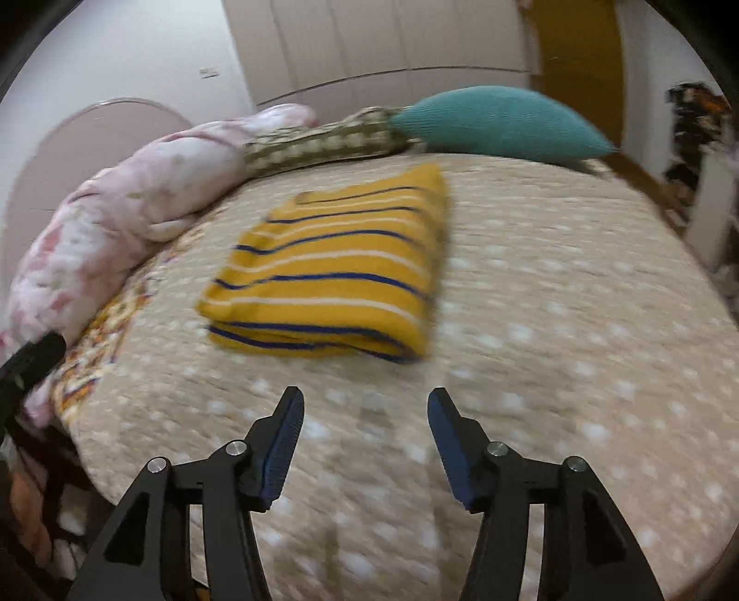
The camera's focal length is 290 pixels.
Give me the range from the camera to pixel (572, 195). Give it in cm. 32
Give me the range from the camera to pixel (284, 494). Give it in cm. 15
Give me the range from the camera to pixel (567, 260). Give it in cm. 24
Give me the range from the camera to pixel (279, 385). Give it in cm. 21
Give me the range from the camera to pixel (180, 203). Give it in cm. 52
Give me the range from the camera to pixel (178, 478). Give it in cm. 6
